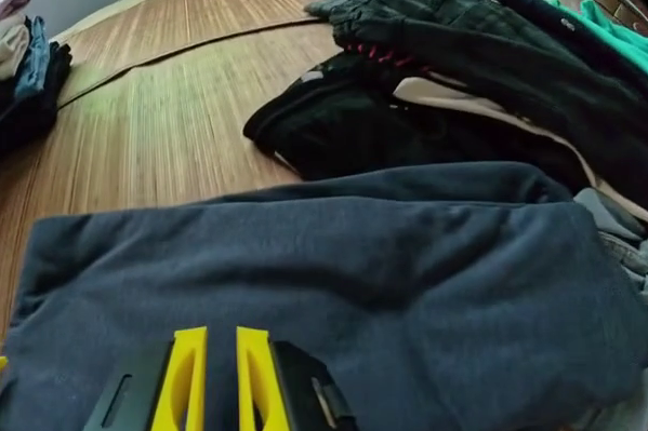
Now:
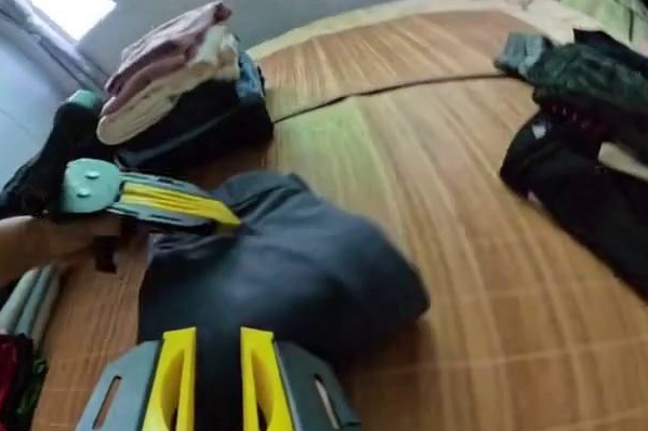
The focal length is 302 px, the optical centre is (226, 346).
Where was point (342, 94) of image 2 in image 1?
[127, 66]
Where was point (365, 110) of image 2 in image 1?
[139, 82]
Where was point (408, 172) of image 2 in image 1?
[152, 148]
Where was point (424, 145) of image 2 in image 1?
[180, 113]
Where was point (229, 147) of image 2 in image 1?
[17, 142]
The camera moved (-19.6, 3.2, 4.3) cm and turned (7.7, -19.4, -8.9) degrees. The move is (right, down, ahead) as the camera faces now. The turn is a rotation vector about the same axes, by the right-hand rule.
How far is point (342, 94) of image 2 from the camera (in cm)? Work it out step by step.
Match in image 1: (127, 66)
Lens distortion: too large to triangulate
Depth by eye ≈ 48.3 cm
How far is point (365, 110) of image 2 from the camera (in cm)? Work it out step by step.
Match in image 1: (139, 82)
Lens distortion: too large to triangulate
Depth by eye ≈ 43.6 cm
